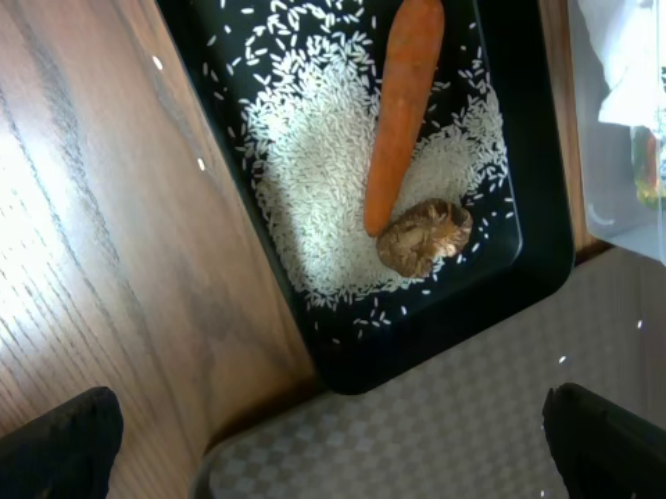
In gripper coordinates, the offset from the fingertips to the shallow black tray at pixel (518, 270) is 134 mm to the right, 86 mm down and 219 mm forward.
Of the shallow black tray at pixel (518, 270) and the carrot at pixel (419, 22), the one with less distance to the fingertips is the carrot.
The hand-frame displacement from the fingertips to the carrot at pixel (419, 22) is 45 mm to the right, 76 mm up and 193 mm forward.
